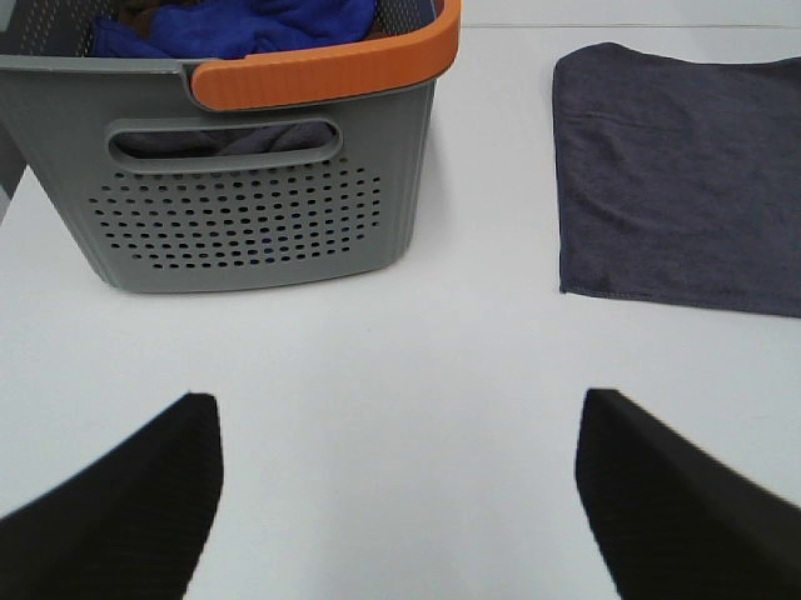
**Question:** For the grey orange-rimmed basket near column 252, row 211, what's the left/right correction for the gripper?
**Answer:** Left: 8.4 centimeters

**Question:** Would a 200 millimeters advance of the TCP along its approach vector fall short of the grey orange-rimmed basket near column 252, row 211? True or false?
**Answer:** True

